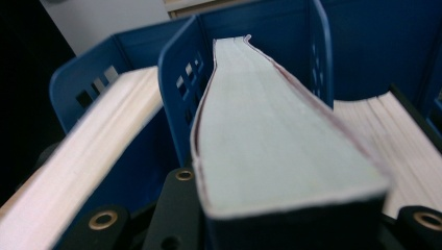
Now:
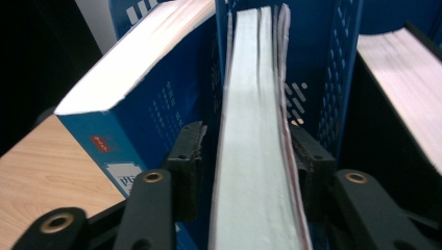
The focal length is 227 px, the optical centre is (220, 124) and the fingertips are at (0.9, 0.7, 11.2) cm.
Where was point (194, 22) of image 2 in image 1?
[142, 118]
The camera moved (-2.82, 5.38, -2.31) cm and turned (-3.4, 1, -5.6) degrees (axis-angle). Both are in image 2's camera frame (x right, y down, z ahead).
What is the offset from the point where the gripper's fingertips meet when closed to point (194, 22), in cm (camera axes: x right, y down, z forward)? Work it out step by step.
Same point in image 1: (142, 118)
Lens distortion: small
Without the rotation = (142, 118) rotated by (3.4, -1, 5.6) degrees = (139, 97)
Disparity in y = 97 − 22 = 75 px
Pixels from centre = 97 − 124 = -27 px
Depth = (focal length × move down − pixels from centre × move ahead) / disparity = (227 × 5.38 − (-27) × (-2.31)) / 75 = (1221.26 − 62.37) / 75 = 1158.89 / 75 = 15.5 cm
Right of the camera = (x − centre x) × depth / focal length = (194 − 220) × 15.5 / 227 = -1.8 cm
Down from the camera = (y − centre y) × depth / focal length = (22 − 124) × 15.5 / 227 = -7.0 cm
Offset = (right, down, depth) − fingertips = (-1.8, -7.0, 15.5) − (0.9, 0.7, 11.2) = (-2.7, -7.7, 4.3) cm
Would closing now pinch that exact spot? no
